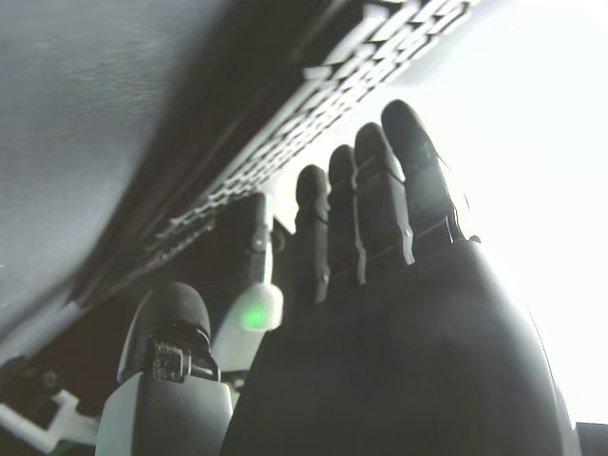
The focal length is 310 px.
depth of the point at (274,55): 3.5 inches
